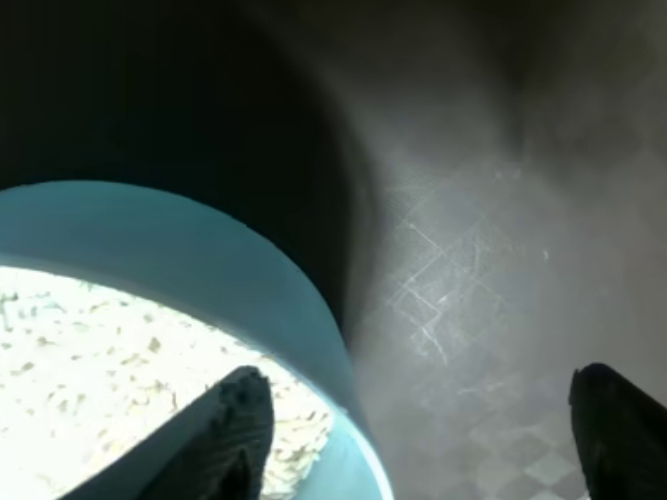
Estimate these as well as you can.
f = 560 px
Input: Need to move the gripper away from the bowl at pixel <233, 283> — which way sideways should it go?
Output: right
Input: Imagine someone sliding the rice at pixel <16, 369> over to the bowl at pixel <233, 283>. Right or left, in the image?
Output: right
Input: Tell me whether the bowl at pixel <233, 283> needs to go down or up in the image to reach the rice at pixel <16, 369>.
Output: down
